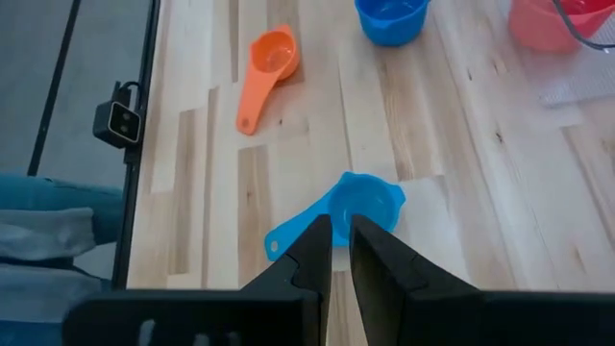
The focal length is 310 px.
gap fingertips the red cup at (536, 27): 0.321 meters
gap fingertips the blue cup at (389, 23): 0.297 meters
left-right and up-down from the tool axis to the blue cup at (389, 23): right: 0.072 meters, up: 0.092 meters
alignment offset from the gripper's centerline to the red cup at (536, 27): right: 0.205 meters, up: 0.085 meters
